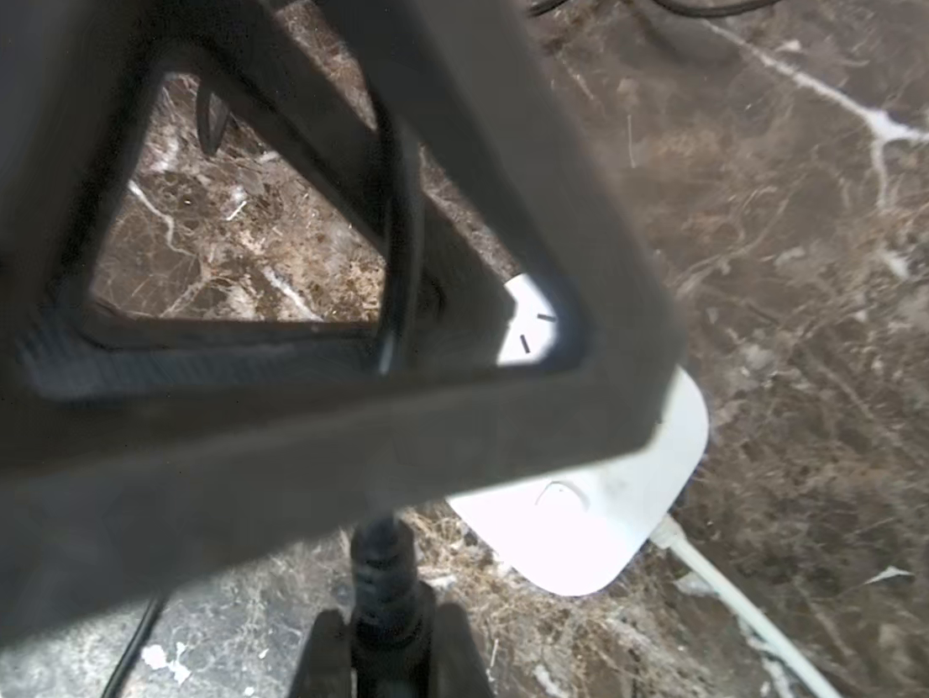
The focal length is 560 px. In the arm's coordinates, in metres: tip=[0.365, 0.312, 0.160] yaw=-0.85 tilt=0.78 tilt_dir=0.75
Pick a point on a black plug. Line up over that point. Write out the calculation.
Black plug: at (383, 693)
Spot straight below the gripper: (392, 642)
Error right in the image ≈ -0.001 m
Error up in the image ≈ -0.003 m
Image right, in the arm's axes = (cos(yaw), sin(yaw)) = (cos(-0.85), sin(-0.85)) = (0.660, -0.751)
Image up, in the arm's axes = (-sin(yaw), cos(yaw)) = (0.751, 0.660)
Move = error right × image right + error up × image up = -0.001 × (0.660, -0.751) + (-0.003) × (0.751, 0.660) = (-0.003, -0.001) m
Goal = tip + move = (0.365, 0.312) + (-0.003, -0.001) = (0.362, 0.311) m
Length of the move = √((-0.003)² + (-0.001)²) = 0.003 m
Lined up before the move (within 0.02 m)? 0.003 < 0.02, so yes
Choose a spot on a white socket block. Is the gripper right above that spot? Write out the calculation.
White socket block: at (589, 508)
Spot straight below the gripper: (392, 642)
Error right in the image ≈ 0.069 m
Error up in the image ≈ 0.023 m
Image right, in the arm's axes = (cos(yaw), sin(yaw)) = (cos(-0.85), sin(-0.85)) = (0.660, -0.751)
Image up, in the arm's axes = (-sin(yaw), cos(yaw)) = (0.751, 0.660)
Move = error right × image right + error up × image up = 0.069 × (0.660, -0.751) + 0.023 × (0.751, 0.660) = (0.063, -0.037) m
Goal = tip + move = (0.365, 0.312) + (0.063, -0.037) = (0.428, 0.275) m
Length of the move = √(0.063² + (-0.037)²) = 0.073 m
Lined up (within 0.02 m)? 0.073 ≥ 0.02, so no
